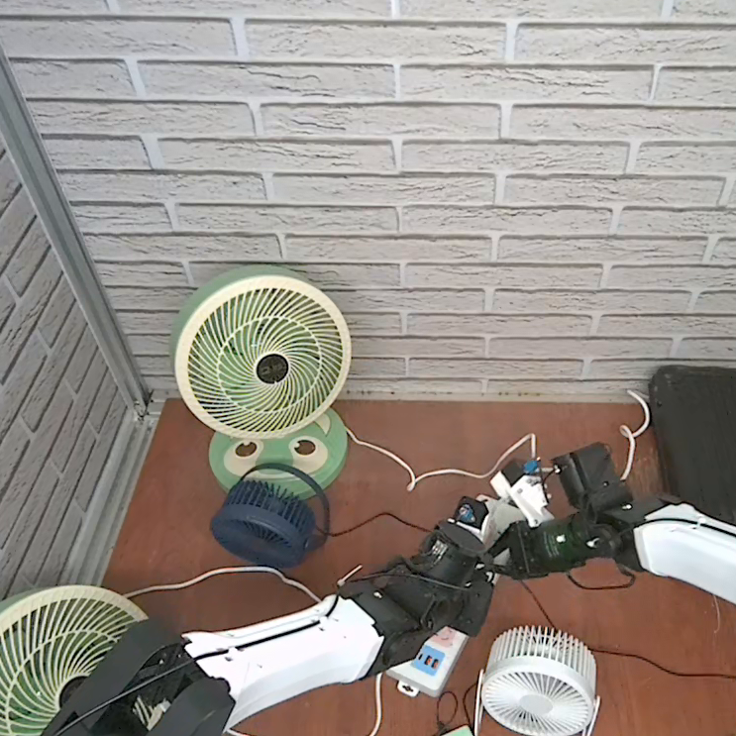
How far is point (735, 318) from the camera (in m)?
1.14
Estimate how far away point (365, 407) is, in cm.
122.6
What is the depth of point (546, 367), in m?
1.22
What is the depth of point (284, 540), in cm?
93.5
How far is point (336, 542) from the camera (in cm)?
105.5
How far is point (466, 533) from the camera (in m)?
0.73
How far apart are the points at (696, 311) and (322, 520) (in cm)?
66.6
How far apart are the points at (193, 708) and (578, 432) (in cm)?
85.4
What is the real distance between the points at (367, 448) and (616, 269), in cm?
47.0
